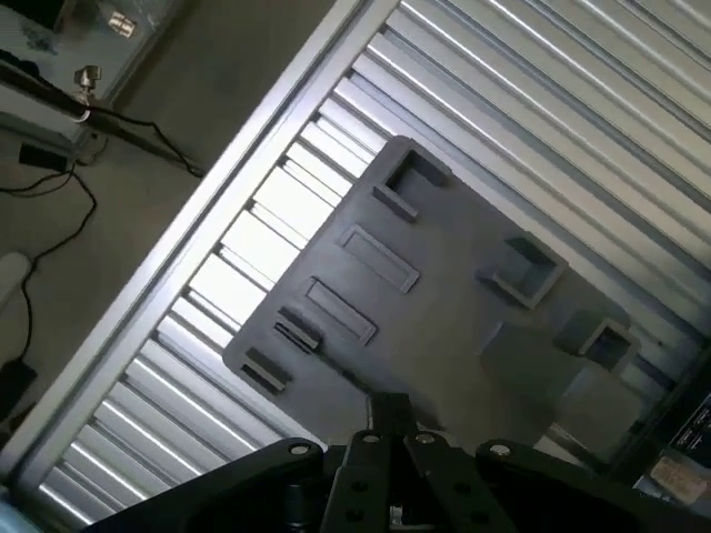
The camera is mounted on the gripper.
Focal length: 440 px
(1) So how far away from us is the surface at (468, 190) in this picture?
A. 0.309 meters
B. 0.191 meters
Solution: A. 0.309 meters
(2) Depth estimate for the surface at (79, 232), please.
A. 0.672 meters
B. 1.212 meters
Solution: B. 1.212 meters
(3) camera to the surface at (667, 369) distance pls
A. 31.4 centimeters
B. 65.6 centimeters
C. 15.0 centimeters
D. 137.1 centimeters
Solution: A. 31.4 centimeters
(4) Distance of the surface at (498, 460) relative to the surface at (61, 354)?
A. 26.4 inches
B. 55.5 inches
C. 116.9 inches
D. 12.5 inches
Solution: B. 55.5 inches
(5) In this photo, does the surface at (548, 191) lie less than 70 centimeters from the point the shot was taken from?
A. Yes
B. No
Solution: A. Yes
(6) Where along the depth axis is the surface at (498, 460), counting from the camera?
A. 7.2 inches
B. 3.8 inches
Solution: B. 3.8 inches
